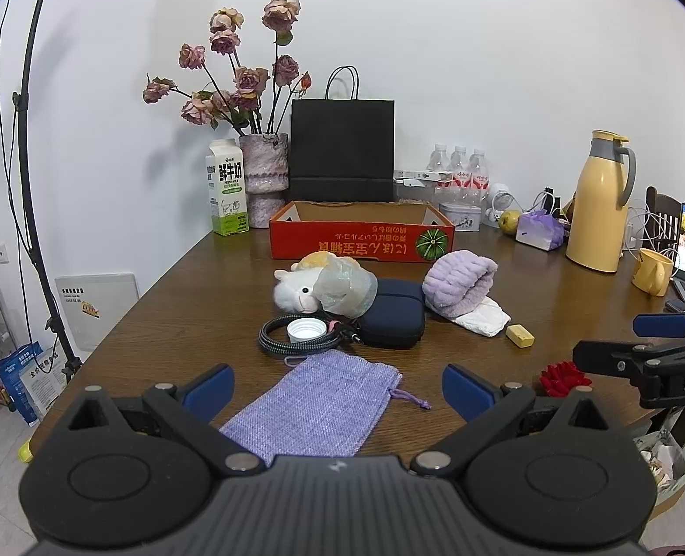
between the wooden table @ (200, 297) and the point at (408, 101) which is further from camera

point at (408, 101)

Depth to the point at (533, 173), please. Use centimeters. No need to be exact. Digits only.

89

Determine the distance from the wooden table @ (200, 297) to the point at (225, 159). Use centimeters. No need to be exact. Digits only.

40

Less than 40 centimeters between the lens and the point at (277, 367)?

yes

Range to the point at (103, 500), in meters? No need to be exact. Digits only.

0.04

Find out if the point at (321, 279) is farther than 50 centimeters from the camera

no

